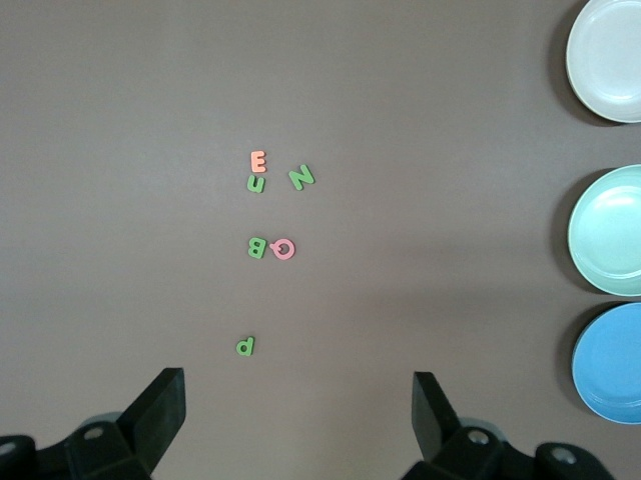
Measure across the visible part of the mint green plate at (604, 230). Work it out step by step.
True size ~ 17.4 cm
Edges: (604, 175), (604, 290)
Size in pixels = 290 - 175 = 115 px
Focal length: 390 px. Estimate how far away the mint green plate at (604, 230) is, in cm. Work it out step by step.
Distance = focal length * true size / size in pixels = 390 * 17.4 / 115 = 59.0 cm
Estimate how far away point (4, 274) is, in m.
0.624
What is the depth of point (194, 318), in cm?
62.7
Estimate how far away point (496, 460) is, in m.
0.097
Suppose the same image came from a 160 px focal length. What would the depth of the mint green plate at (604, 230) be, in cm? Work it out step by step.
Distance = focal length * true size / size in pixels = 160 * 17.4 / 115 = 24.2 cm
